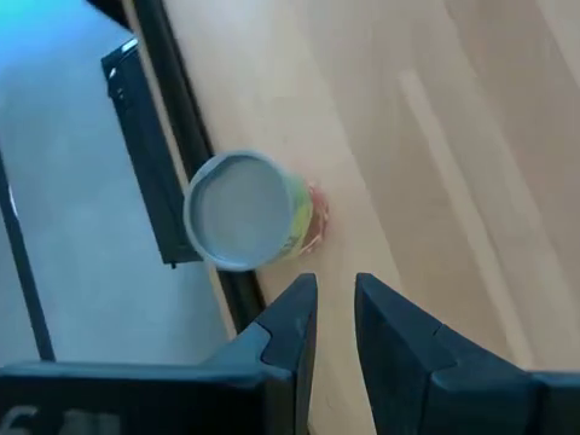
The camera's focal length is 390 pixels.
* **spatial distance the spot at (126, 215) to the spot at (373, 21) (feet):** 4.1
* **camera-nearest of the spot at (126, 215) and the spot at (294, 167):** spot at (294, 167)
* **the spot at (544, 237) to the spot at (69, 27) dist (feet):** 5.8
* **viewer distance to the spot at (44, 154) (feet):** 4.9
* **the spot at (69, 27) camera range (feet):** 4.9
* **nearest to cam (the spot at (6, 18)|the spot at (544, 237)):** spot at (544, 237)
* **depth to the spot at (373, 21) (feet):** 0.9
